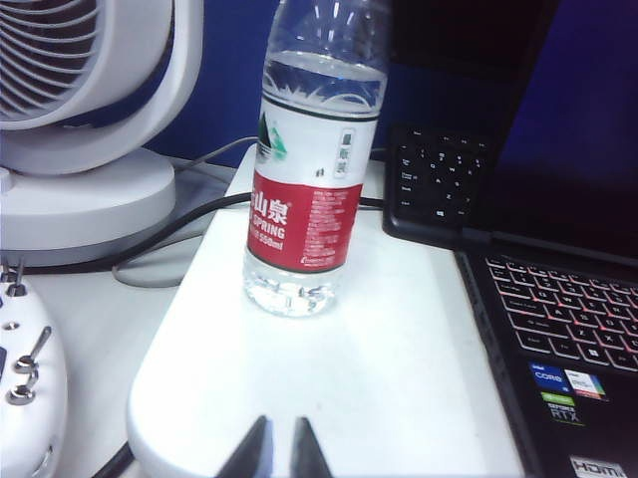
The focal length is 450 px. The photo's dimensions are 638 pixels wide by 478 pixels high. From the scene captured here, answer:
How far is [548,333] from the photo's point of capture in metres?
0.282

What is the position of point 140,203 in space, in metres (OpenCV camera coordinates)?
(-0.150, -0.029, 0.364)

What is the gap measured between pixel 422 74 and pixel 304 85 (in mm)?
373

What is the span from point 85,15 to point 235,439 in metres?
0.263

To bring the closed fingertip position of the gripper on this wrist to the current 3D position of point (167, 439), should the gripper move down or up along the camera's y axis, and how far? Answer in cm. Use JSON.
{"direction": "down", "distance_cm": 4.4}

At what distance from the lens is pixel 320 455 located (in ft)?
0.269

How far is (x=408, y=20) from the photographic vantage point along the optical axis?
40.4 centimetres

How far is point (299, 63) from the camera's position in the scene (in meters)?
0.201

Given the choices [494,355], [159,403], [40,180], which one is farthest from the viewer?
[40,180]

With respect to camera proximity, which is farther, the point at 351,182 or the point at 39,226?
the point at 39,226

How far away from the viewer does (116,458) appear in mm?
219

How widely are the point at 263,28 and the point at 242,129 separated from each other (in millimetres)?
122

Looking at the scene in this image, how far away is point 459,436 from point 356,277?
0.440ft

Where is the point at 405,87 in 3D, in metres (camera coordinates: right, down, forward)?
(0.093, -0.183, 0.543)

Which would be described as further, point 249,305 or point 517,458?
point 249,305

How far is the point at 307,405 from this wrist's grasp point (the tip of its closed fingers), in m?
0.130

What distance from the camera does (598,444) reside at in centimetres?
21.3

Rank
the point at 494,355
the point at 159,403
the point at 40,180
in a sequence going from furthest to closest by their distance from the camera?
1. the point at 40,180
2. the point at 494,355
3. the point at 159,403

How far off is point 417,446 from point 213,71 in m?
0.472

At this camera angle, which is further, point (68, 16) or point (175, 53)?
point (175, 53)

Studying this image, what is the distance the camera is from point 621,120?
32.3 centimetres

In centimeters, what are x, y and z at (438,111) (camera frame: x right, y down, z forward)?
(13.5, -15.8, 55.5)

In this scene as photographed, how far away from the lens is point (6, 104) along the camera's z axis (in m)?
0.314

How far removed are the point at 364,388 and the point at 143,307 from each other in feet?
0.585

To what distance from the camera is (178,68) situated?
37.1 cm

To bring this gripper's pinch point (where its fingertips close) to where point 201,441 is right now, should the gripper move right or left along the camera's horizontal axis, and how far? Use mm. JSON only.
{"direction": "left", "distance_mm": 43}

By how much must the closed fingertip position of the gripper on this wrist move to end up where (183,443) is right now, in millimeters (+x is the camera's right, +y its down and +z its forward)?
(-49, 45, 91)
